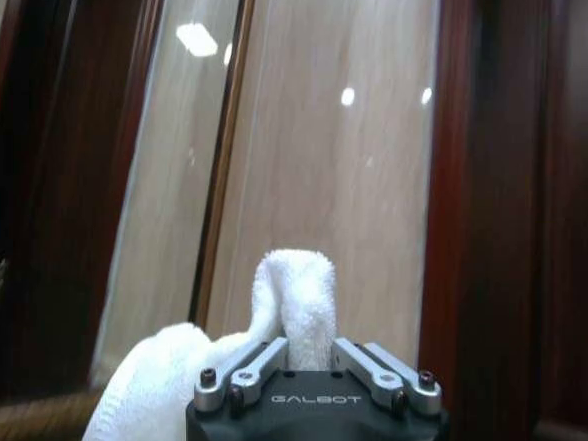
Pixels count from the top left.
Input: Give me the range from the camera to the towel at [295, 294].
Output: Around 7.8 inches.
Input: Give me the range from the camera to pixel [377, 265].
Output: Around 23.4 inches.
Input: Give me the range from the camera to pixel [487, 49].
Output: Around 26.8 inches.
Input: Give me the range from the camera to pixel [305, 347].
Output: Around 7.2 inches.
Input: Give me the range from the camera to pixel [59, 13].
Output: Around 47.5 inches.
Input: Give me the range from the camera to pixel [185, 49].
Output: Around 34.3 inches.
